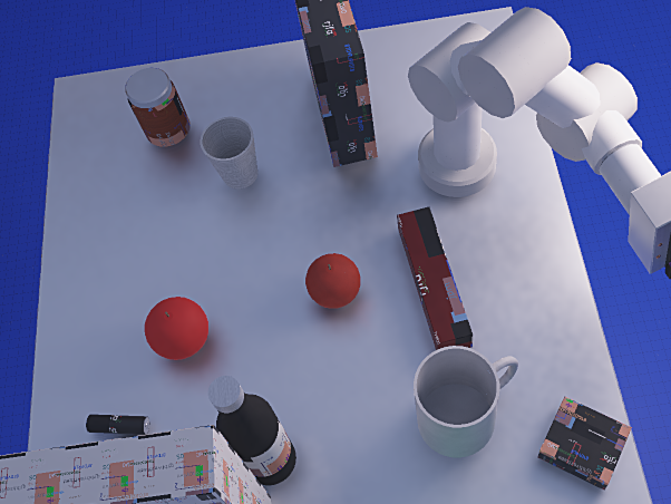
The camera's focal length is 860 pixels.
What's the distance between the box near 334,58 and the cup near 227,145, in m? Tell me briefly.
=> That's roughly 0.243m.
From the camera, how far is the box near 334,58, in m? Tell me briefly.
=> The box near 334,58 sits about 0.991m away.
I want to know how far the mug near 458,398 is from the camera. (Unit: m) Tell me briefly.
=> That's 0.995m.
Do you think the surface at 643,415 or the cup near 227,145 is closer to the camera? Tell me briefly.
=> That's the cup near 227,145.
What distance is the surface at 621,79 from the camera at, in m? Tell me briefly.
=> The surface at 621,79 sits about 0.966m away.
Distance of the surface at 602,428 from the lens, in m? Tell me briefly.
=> I'd say 0.934m.
